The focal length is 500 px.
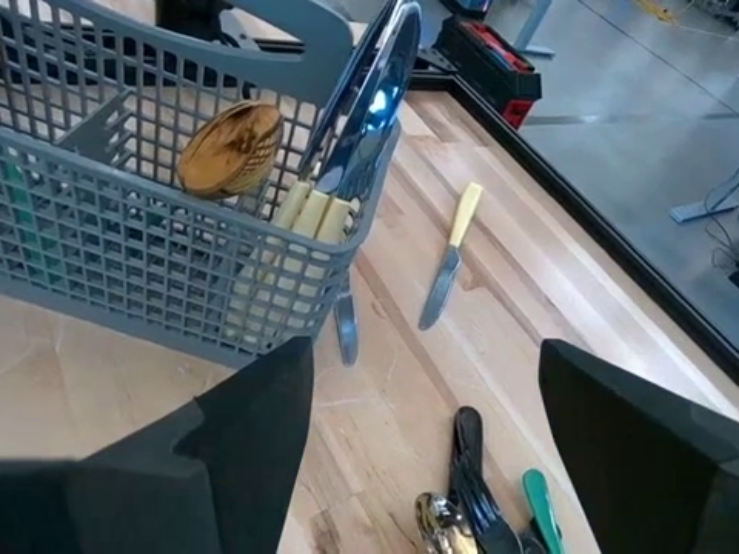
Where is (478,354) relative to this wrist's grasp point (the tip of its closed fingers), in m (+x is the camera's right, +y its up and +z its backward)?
(0.073, -0.043, -0.288)

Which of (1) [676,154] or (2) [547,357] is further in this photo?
(1) [676,154]

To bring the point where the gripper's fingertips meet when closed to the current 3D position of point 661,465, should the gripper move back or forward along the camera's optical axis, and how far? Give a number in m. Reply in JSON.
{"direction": "back", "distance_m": 0.042}

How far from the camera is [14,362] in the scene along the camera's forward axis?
283 mm

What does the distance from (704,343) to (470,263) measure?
0.26m

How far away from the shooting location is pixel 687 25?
435.4 cm

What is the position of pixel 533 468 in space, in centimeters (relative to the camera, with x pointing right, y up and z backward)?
(11.3, -13.2, -34.3)

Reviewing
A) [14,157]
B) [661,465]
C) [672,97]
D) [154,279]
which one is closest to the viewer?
[661,465]

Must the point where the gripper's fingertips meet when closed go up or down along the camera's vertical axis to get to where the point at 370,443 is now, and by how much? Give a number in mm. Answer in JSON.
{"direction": "down", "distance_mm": 87}

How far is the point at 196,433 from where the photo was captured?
0.06 m

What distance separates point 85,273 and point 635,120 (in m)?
3.36

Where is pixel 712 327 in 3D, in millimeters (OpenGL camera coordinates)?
(349, -51, -498)

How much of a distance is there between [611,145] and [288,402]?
2.96 m

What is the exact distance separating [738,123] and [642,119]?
1.11 metres

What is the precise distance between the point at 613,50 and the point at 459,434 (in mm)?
4311

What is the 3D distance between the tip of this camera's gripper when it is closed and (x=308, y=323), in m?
0.18

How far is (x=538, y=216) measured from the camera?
563 millimetres

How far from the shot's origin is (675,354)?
477mm

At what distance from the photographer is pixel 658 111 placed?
3218 millimetres

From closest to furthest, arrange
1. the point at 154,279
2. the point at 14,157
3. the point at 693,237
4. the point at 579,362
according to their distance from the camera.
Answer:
1. the point at 579,362
2. the point at 14,157
3. the point at 154,279
4. the point at 693,237

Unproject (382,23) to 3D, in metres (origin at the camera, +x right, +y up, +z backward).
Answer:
(0.007, 0.126, -0.249)

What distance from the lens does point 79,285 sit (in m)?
0.29

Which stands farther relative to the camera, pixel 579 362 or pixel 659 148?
pixel 659 148

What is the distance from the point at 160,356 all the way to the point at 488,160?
45.0 cm

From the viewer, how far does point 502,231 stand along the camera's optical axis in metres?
0.52

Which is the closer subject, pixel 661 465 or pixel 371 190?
pixel 661 465

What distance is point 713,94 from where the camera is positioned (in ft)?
11.86
